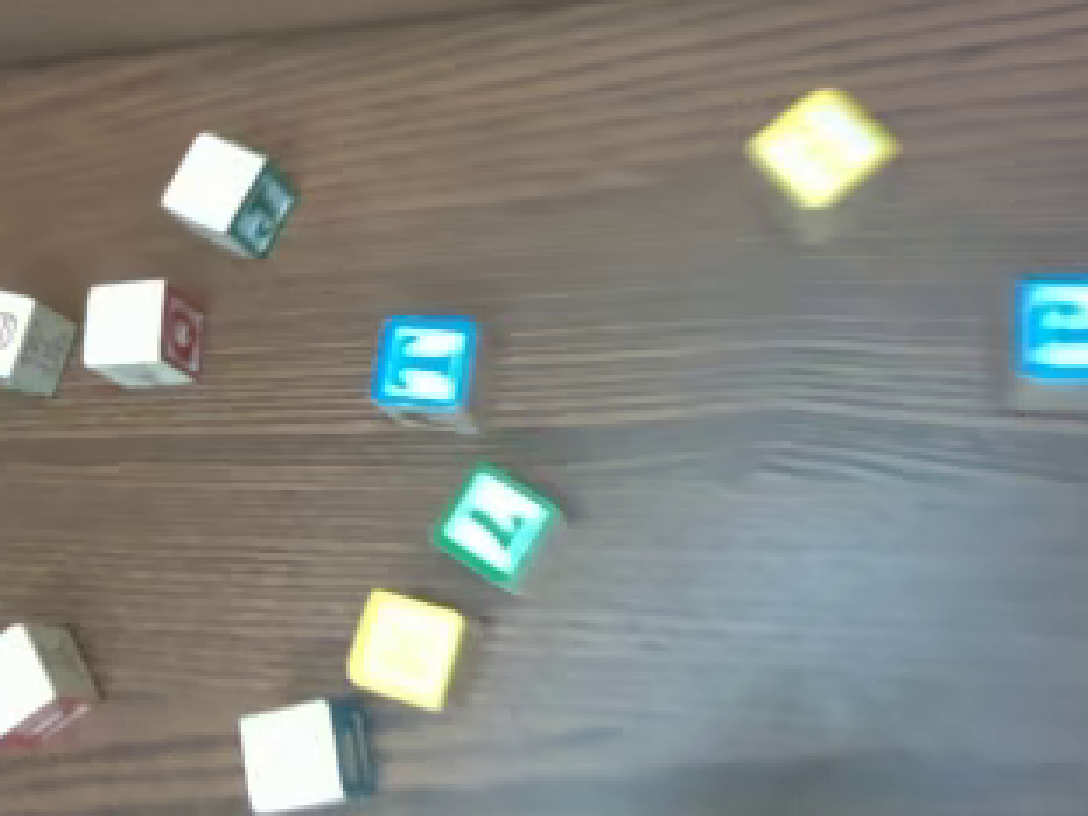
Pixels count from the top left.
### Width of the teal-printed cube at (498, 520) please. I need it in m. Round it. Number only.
0.03

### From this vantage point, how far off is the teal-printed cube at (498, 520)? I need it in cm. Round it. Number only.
34

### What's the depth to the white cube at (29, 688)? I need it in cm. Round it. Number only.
38

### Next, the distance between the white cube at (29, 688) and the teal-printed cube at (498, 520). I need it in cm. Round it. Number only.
17

